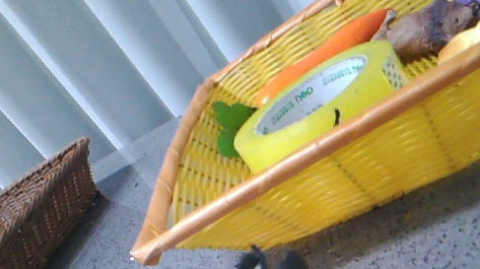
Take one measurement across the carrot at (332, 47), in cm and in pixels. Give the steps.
Real size ≈ 12.6 cm
Endpoints: (259, 91), (386, 15)
Apparent size = sqrt((386 - 259)^2 + (91 - 15)^2) = 148 px
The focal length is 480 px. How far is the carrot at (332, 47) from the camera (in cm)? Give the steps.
Distance from the camera = focal length * real size / apparent size = 480 * 12.6 / 148 = 40.9 cm
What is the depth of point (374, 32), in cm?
41.0
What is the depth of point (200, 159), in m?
0.355
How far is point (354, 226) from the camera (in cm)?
26.7
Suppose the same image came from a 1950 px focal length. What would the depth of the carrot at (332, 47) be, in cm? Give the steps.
Distance from the camera = focal length * real size / apparent size = 1950 * 12.6 / 148 = 166.0 cm
